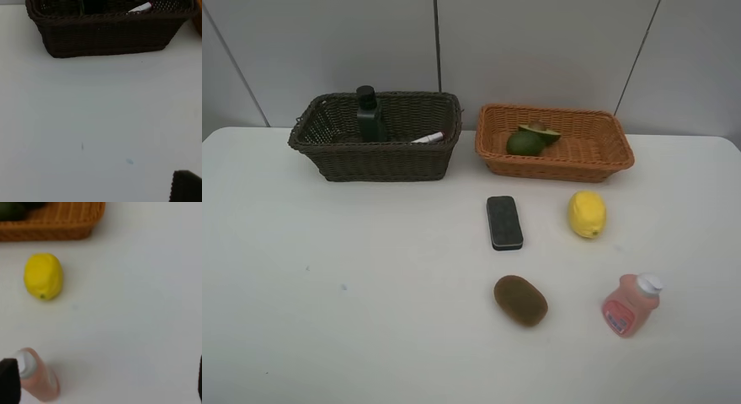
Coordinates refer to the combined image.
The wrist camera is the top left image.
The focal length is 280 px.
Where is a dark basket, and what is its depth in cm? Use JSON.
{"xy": [108, 36], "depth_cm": 49.7}
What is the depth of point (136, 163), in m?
0.42
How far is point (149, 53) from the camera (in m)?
0.56
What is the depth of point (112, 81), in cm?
51.4
